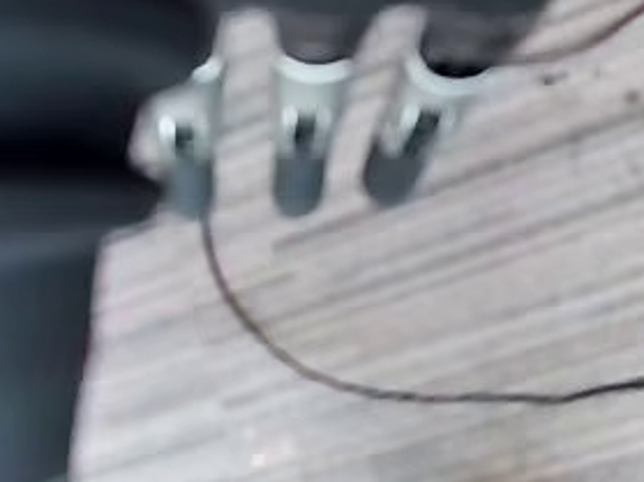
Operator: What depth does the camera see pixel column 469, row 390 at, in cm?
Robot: Around 62.0 centimetres.
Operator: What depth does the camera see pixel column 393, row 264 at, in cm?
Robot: Around 66.8 centimetres.
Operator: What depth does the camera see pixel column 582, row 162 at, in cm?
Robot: Around 67.9 centimetres.
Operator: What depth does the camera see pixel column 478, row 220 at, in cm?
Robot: Around 67.2 centimetres.
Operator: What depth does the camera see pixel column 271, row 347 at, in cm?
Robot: Around 65.9 centimetres.
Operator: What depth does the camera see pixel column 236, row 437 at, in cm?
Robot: Around 63.1 centimetres.
